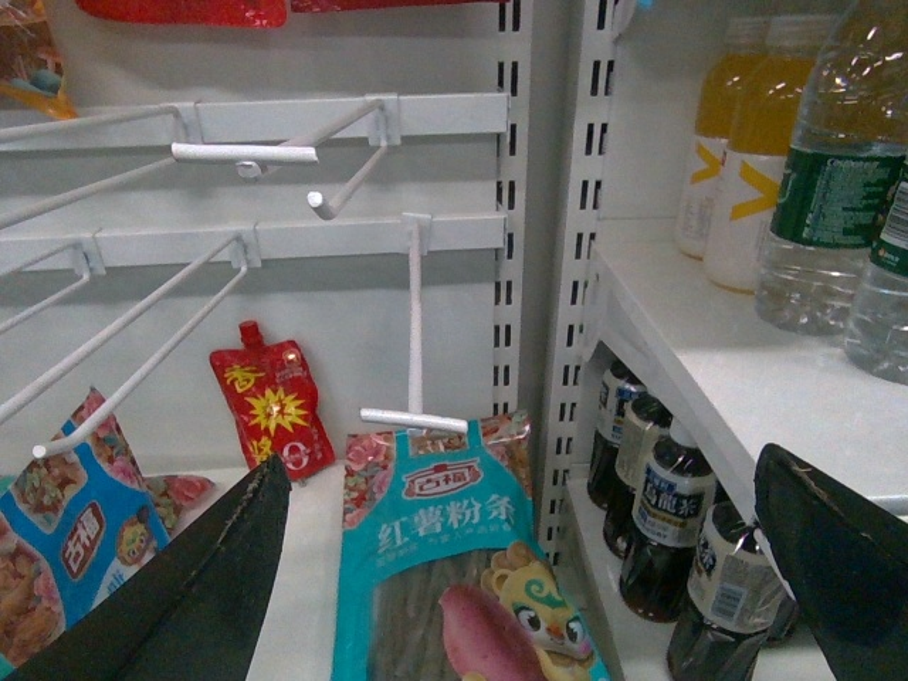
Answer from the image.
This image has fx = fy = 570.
Query: What's the fingertip-to-target distance if the target is the glossy teal bag at [456, 568] in mm?
Result: Approximately 372 mm
